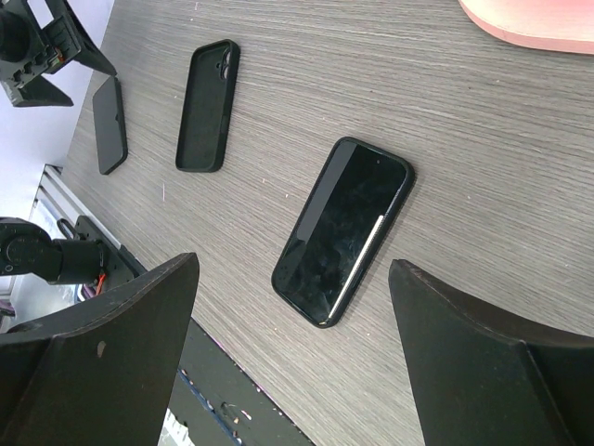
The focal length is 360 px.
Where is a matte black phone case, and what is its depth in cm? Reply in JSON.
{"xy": [209, 92], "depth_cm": 42.4}
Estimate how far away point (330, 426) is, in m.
0.293
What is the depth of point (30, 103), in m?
0.487
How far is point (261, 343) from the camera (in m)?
0.344
